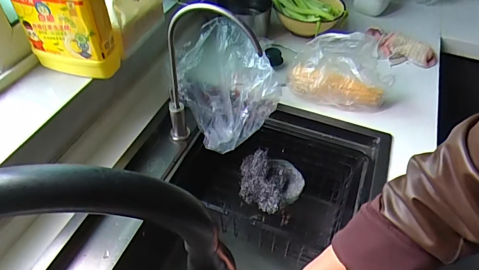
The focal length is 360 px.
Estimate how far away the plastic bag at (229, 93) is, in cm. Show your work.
Edge pixels: (202, 25), (260, 127)
True span ~ 24.3 cm
Apparent span = sqrt((260 - 202)**2 + (127 - 25)**2) = 117 px
Distance = focal length * true span / apparent span = 360 * 24.3 / 117 = 74.8 cm
